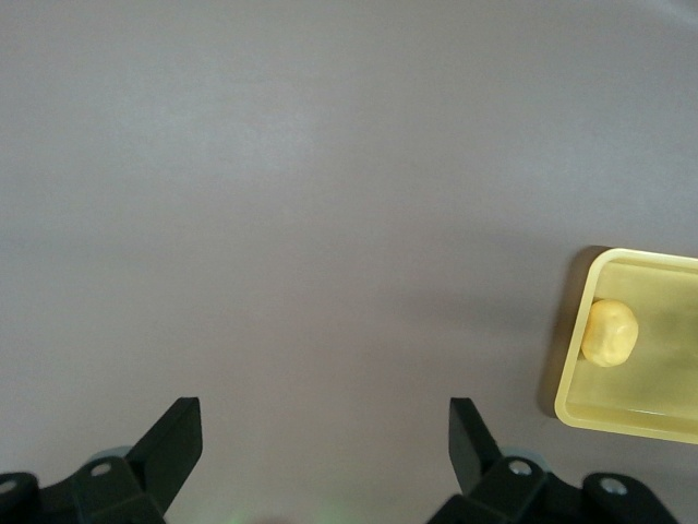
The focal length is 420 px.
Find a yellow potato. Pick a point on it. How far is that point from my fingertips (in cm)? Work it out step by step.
Where the fingertips would meet: at (325, 426), depth ≈ 16.4 cm
Yellow potato: at (612, 330), depth ≈ 54.0 cm
Ahead = object depth − fingertip depth = 54.0 − 16.4 = 37.6 cm
Right of the fingertips ≈ 34.5 cm
Down from the fingertips ≈ 2.0 cm
Straight-line distance = √(ahead² + right² + down²) = √(37.6² + 34.5² + 2.0²) = 51.1 cm
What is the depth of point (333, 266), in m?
0.587
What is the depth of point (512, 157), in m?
0.544
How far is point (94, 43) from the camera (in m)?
0.541
